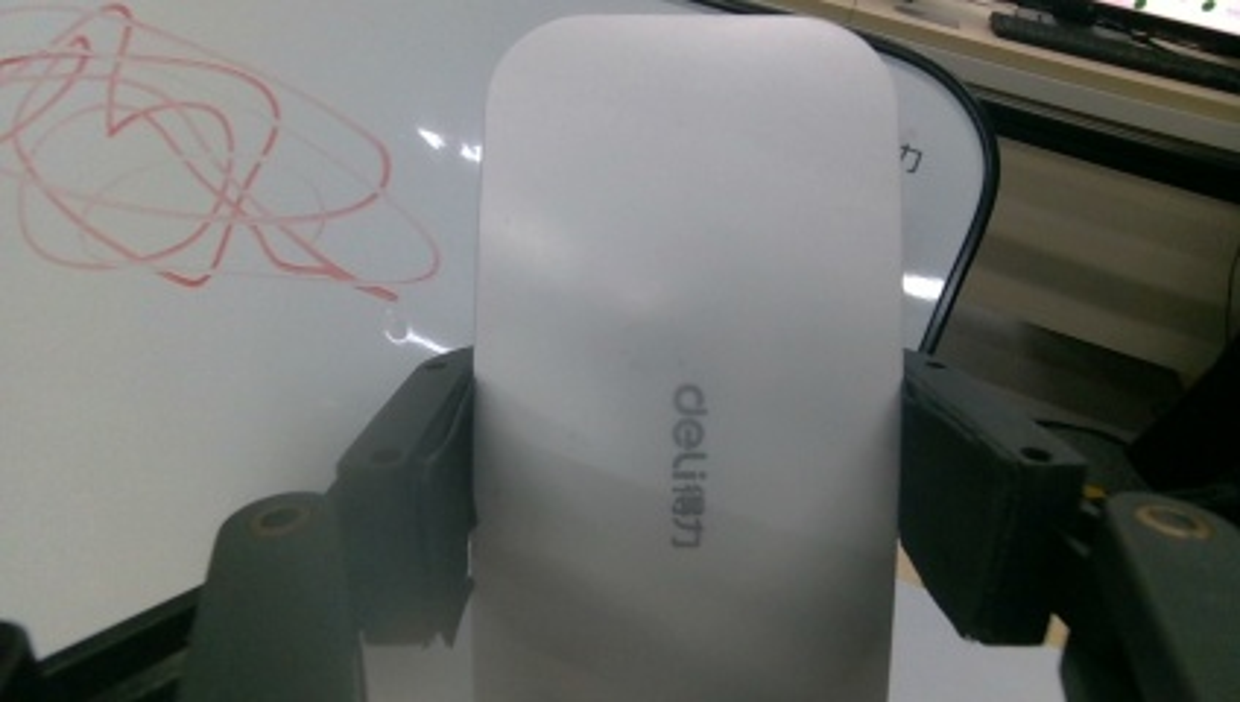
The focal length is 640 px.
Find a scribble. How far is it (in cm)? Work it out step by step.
Position in the image: (191, 171)
Edge pixels: (209, 278), (224, 59)
Apparent span = sqrt((224 - 209)^2 + (278 - 59)^2) = 220 px
Real span: about 6.2 cm
Distance = focal length * real span / apparent span = 640 * 6.2 / 220 = 18.0 cm
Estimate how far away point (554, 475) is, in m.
0.086
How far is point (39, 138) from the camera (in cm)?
18.8
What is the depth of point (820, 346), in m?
0.085
